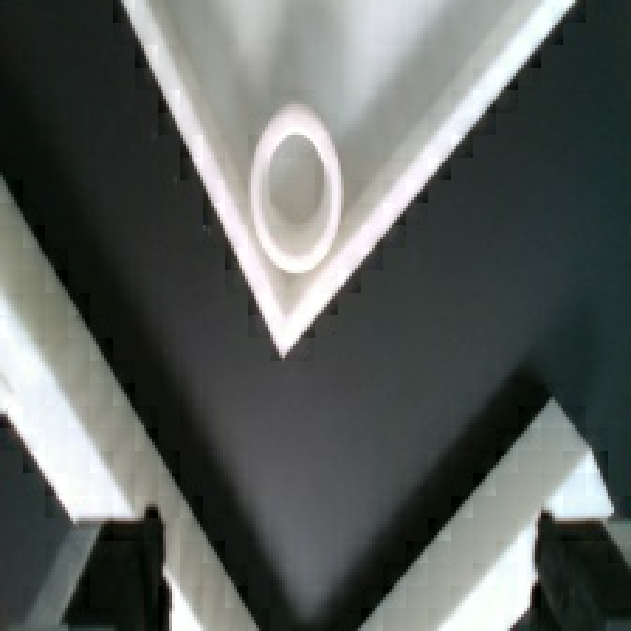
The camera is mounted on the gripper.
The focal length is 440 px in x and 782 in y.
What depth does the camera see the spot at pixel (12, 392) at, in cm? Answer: 16.4
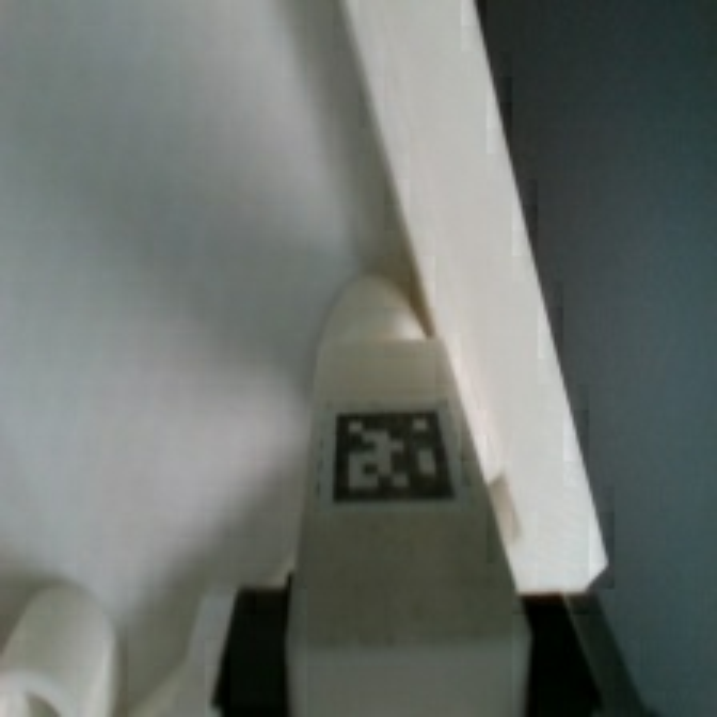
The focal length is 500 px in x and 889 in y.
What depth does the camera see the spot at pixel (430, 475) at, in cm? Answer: 8.3
